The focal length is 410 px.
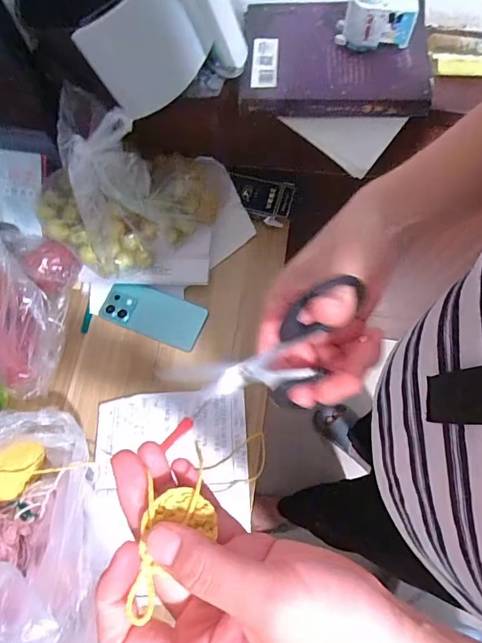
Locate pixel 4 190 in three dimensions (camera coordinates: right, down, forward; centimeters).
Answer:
(-35.8, -19.9, 61.9)

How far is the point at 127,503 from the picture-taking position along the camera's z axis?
19.2 cm

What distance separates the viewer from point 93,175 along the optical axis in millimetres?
499

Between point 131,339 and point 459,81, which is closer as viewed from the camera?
point 459,81

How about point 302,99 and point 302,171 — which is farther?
point 302,171

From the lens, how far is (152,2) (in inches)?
18.24

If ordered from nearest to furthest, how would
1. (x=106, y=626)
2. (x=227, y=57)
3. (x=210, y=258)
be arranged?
(x=106, y=626) → (x=227, y=57) → (x=210, y=258)

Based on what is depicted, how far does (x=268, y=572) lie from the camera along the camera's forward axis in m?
0.161

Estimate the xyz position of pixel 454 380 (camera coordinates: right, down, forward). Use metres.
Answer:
(0.132, 0.037, 0.252)

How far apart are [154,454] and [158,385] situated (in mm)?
456

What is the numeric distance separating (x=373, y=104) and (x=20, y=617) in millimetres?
660

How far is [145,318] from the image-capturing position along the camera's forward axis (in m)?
0.633

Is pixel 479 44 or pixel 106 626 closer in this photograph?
pixel 106 626

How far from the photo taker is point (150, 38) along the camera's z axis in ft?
1.727

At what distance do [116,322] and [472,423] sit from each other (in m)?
0.522

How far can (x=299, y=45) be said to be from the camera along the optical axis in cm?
53.5

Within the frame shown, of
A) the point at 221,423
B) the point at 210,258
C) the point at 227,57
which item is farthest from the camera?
the point at 210,258

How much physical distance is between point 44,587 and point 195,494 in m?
0.314

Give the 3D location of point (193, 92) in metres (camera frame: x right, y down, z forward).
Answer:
(-0.064, -0.307, 0.549)

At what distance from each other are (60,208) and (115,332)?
7.90 inches

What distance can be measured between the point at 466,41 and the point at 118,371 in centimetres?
66.1

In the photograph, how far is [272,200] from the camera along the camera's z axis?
0.685 m

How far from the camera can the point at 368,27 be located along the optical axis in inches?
19.58
